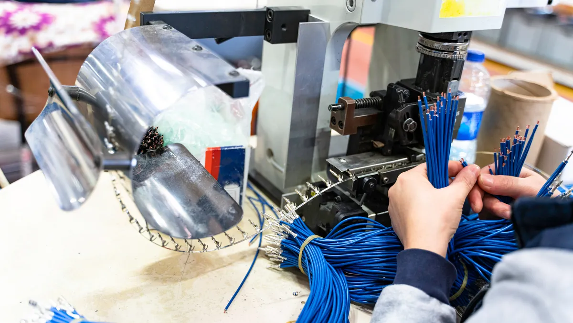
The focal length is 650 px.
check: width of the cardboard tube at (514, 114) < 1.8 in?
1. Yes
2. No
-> 2.
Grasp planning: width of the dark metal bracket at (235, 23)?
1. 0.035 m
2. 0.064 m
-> 1.
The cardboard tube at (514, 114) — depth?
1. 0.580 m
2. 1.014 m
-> 2.
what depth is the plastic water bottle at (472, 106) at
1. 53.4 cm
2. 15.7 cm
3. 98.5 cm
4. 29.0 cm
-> 3.
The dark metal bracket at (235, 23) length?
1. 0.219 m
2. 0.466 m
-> 1.
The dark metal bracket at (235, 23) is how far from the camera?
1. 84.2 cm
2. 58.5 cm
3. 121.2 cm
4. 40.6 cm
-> 1.
